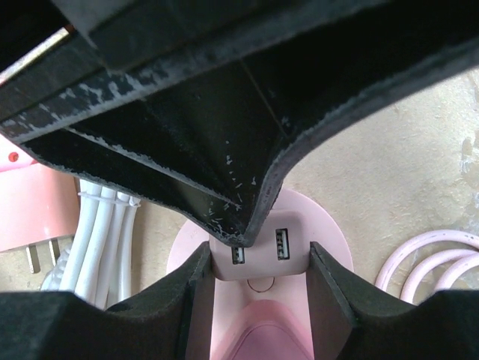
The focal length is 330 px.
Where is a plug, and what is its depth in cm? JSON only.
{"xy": [278, 256], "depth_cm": 12.8}
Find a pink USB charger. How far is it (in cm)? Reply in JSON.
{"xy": [26, 193], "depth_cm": 17.3}
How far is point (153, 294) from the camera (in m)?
0.077
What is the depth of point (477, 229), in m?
0.210
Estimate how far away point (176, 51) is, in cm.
3.5
